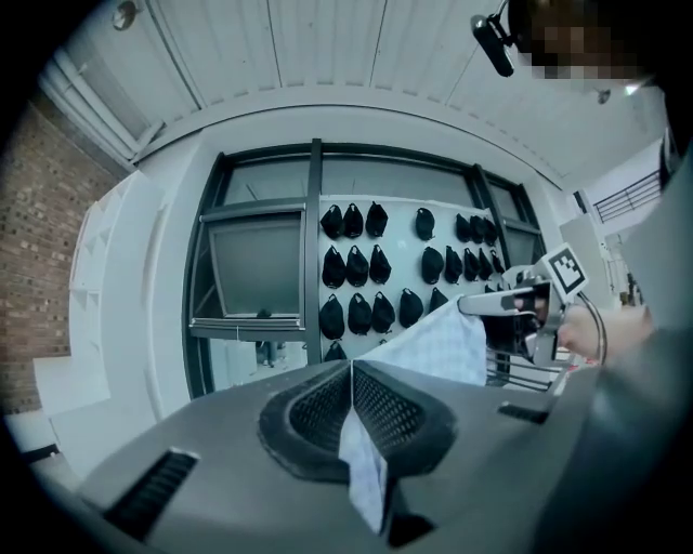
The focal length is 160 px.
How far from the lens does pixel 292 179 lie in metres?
1.273

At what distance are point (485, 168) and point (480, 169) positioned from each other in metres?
0.183

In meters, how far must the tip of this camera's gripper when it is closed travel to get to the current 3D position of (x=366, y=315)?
0.853

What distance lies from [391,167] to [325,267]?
1.194 meters

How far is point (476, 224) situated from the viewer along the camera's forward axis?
3.775 ft

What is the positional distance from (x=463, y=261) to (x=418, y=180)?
2.848ft

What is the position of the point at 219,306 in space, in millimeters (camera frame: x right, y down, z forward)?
(-1082, 244, 1162)

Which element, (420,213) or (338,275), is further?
(420,213)

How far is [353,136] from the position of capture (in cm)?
116.2

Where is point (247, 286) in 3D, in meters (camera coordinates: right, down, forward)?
(-0.783, 0.065, 1.160)

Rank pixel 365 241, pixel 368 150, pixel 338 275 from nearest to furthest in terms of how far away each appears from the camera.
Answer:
pixel 338 275
pixel 365 241
pixel 368 150

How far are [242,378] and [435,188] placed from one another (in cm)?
236.2

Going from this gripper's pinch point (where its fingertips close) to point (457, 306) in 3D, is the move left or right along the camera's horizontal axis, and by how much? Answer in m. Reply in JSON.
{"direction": "right", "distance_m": 0.161}

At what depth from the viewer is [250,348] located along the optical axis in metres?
1.068

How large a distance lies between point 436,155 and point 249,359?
97.55 inches

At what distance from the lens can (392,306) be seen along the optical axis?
3.456ft

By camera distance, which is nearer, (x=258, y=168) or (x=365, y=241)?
(x=365, y=241)

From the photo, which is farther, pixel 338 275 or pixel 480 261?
pixel 480 261

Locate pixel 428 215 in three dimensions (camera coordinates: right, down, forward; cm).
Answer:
(60.9, -47.1, 112.3)

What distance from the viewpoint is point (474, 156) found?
1214 mm

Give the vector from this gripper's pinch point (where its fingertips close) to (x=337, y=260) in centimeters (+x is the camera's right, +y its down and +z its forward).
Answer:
(-7.4, -16.6, 92.0)

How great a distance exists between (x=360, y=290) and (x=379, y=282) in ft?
0.458

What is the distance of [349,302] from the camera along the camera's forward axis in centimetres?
103.9

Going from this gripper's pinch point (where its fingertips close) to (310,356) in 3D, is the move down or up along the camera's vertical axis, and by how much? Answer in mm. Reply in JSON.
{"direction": "down", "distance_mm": 388}

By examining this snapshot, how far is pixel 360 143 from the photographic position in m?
1.224

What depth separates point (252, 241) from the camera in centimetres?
113.2

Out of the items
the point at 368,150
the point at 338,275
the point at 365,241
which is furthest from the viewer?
the point at 368,150
